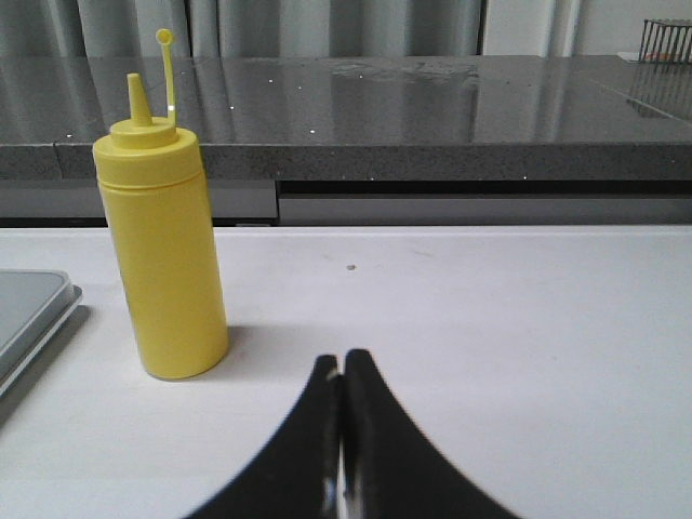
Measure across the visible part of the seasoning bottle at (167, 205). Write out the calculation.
Real size ≈ 6.1 cm
Opposite edges: (107, 219), (209, 196)
Size in the image = sqrt((209 - 107)^2 + (219 - 196)^2) = 105 px
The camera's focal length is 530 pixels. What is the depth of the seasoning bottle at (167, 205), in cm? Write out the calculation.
Distance from the camera = focal length * real size / size in the image = 530 * 6.1 / 105 = 30.8 cm
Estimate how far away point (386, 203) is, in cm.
59.2
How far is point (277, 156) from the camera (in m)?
0.549
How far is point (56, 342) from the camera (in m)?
0.412
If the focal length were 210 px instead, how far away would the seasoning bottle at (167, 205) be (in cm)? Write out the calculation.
Distance from the camera = focal length * real size / size in the image = 210 * 6.1 / 105 = 12.2 cm
